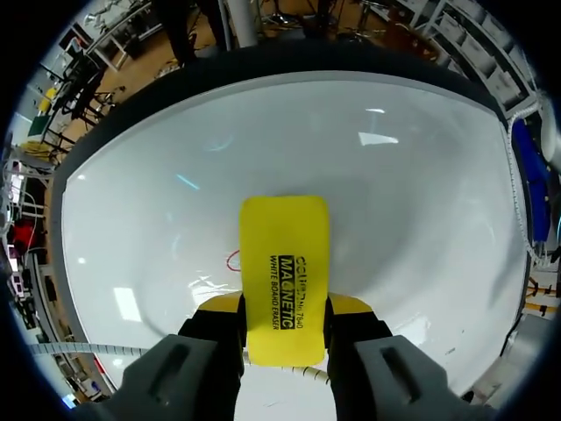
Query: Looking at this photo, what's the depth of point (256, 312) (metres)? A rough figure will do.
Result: Close to 0.10 m.
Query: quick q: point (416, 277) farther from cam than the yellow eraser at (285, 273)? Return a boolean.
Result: true
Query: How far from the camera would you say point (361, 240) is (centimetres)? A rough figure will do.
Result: Point (361, 240) sits about 12 cm away.
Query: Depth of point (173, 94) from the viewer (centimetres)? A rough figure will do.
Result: 14 cm from the camera.
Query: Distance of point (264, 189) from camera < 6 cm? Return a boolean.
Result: false
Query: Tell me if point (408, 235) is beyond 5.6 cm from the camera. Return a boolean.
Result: true
